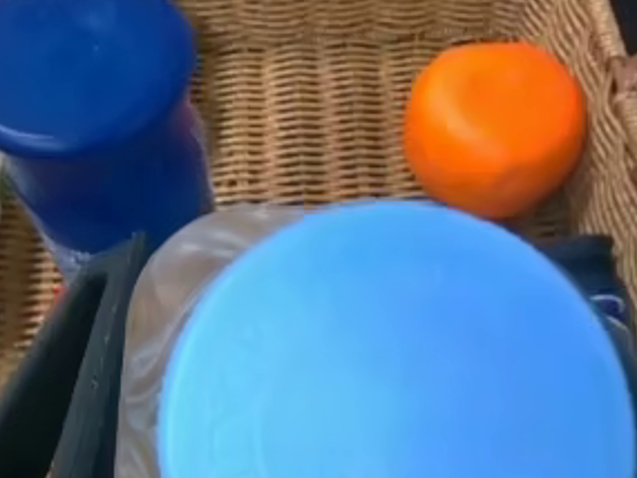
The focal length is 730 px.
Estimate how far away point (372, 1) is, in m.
0.355
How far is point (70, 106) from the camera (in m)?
0.179
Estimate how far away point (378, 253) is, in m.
0.060
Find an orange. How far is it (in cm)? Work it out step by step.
Location: (495, 126)
Edge pixels: (405, 130), (584, 130)
Span in pixels = 584 - 405 = 179 px
Physical span ≈ 7.2 cm
Depth = focal length * physical span / span in pixels = 730 * 7.2 / 179 = 29.4 cm
